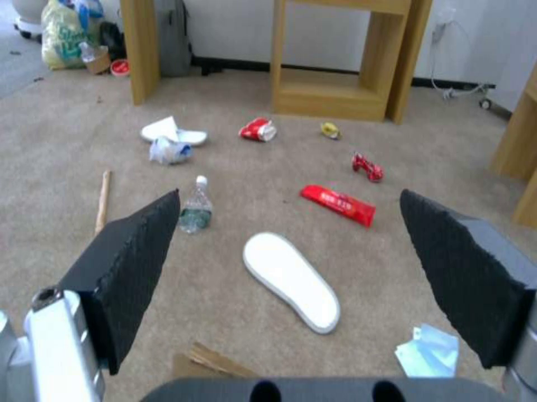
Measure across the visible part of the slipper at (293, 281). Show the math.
Physical size: about 9.5 cm
Opposite edges: (279, 296), (310, 265)
Apparent size = sqrt((310 - 279)^2 + (296 - 265)^2) = 44 px
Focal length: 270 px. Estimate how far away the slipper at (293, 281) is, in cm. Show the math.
Depth = focal length * physical size / apparent size = 270 * 9.5 / 44 = 58.3 cm
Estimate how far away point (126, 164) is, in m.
0.939
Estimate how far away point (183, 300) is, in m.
0.589
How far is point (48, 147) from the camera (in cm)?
97.3
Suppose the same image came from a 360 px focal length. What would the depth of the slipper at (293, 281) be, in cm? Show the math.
Depth = focal length * physical size / apparent size = 360 * 9.5 / 44 = 77.7 cm
